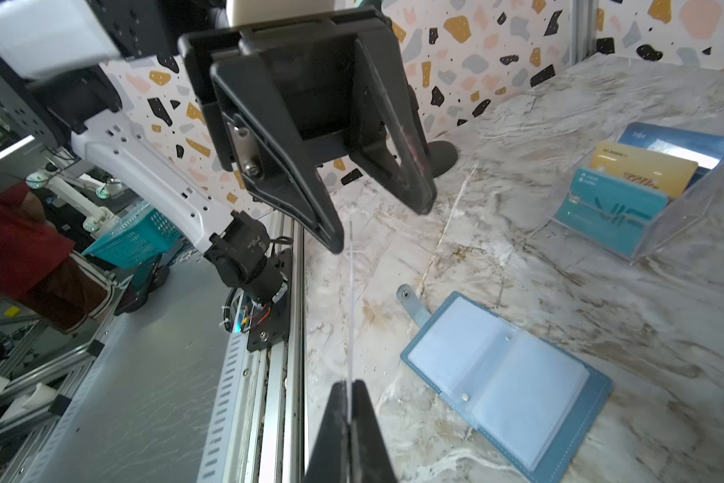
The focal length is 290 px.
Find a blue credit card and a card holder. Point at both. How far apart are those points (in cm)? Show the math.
Blue credit card: pixel (608, 208), depth ≈ 31.2 cm
Card holder: pixel (522, 390), depth ≈ 25.5 cm
Offset in the image plane ≈ 20.1 cm
Depth offset = 31.2 - 25.5 = 5.7 cm
Total distance = √(offset in the image plane² + depth offset²) = √(20.1² + 5.7²) = 20.9 cm
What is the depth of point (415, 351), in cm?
32.3
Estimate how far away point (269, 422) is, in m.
0.348
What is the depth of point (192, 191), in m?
0.398
